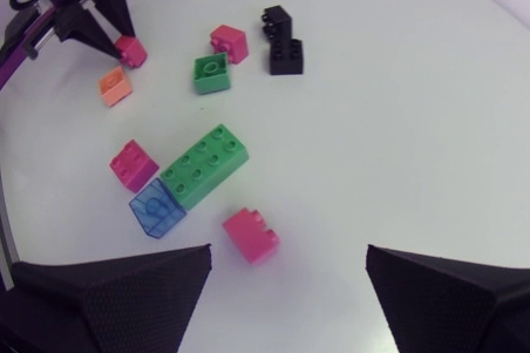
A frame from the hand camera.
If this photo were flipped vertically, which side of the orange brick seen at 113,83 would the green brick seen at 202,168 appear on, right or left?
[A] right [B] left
A
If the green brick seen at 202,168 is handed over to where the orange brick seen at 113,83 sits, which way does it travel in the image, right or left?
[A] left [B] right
A
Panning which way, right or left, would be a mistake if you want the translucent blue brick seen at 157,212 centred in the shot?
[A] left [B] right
B
